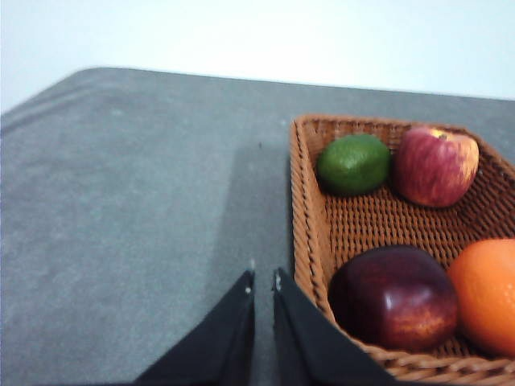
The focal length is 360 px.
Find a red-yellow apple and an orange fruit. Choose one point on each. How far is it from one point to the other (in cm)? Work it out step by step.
Red-yellow apple: pixel (435, 160), depth ≈ 31.8 cm
Orange fruit: pixel (481, 273), depth ≈ 21.0 cm
Gap in the image plane ≈ 7.8 cm
Depth gap = 31.8 − 21.0 = 10.8 cm
Straight-line distance = √(gap in the image plane² + depth gap²) = √(7.8² + 10.8²) = 13.3 cm
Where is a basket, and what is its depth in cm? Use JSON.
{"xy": [335, 228], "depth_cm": 31.8}
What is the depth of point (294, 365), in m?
0.08
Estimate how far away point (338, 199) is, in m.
0.36
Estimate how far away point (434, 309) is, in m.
0.19
